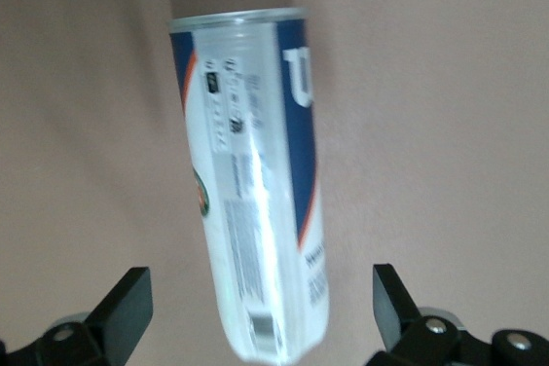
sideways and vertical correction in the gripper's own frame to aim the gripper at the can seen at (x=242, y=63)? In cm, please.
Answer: 0.8 cm to the left, 9.0 cm up.
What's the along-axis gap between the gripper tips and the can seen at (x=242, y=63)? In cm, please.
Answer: ~0.9 cm.
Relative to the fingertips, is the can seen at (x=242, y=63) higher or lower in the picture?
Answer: Higher.
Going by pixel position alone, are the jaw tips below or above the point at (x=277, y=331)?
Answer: Above.
